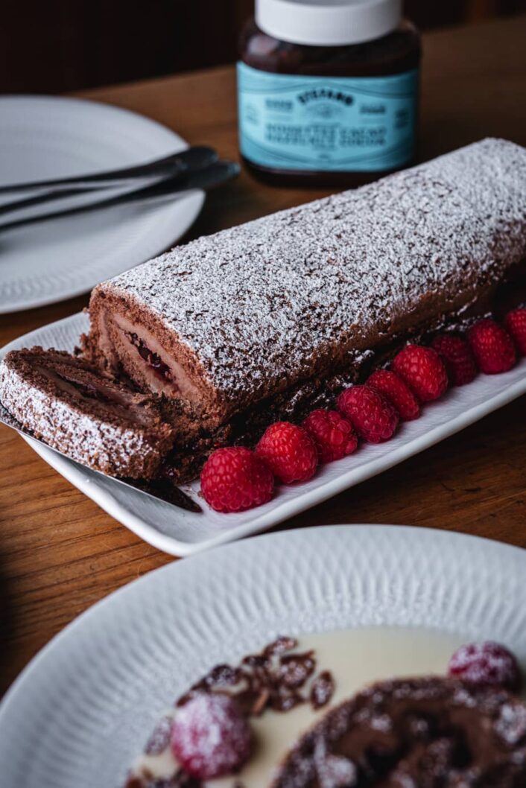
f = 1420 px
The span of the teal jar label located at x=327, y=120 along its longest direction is 7 cm.
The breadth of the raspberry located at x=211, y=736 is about 2 cm.
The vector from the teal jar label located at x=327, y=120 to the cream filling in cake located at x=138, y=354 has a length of 16 cm.
